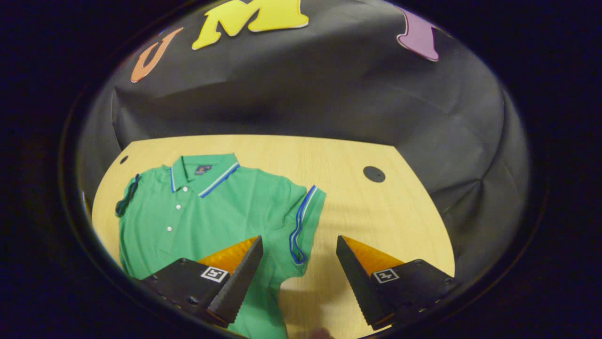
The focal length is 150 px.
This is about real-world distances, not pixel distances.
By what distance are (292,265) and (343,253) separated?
0.07 metres

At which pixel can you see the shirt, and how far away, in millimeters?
[211, 211], 196 millimeters

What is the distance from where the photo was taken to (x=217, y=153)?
1.076 feet

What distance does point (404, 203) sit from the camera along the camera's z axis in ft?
0.81

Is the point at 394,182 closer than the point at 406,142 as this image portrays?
Yes

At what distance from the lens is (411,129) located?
0.37m

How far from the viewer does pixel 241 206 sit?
21.4 centimetres

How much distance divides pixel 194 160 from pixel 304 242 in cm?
30.8

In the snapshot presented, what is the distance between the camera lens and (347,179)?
291 mm

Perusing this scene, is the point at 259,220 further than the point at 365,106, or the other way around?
the point at 365,106

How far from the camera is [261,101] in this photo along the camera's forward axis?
1.164ft

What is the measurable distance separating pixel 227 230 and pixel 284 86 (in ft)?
1.22

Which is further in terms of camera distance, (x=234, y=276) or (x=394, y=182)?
(x=394, y=182)

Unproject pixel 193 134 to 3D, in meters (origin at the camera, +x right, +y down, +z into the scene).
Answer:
(-0.393, -0.159, 0.429)

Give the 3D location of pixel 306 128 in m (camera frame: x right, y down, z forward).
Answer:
(0.016, -0.148, 0.424)

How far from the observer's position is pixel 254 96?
342 millimetres

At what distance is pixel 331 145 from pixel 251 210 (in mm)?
281

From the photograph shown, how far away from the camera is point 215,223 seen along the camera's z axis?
181mm
